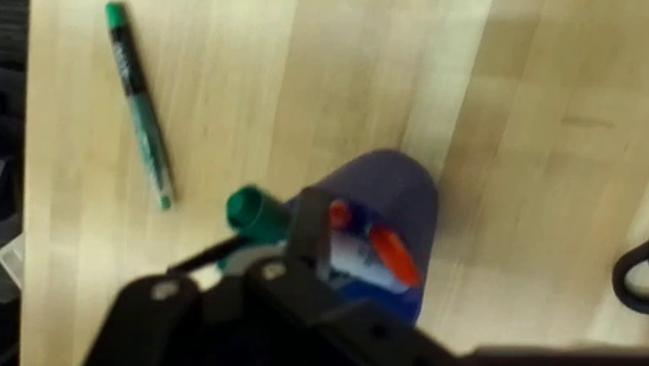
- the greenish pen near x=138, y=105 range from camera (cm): 38.9
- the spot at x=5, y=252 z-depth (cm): 132.5
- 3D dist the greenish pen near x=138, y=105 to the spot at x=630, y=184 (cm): 29.9
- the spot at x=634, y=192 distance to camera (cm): 30.8
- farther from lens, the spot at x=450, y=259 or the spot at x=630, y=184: spot at x=450, y=259
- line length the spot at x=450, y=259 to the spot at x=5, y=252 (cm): 121.7
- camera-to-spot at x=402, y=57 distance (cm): 32.9
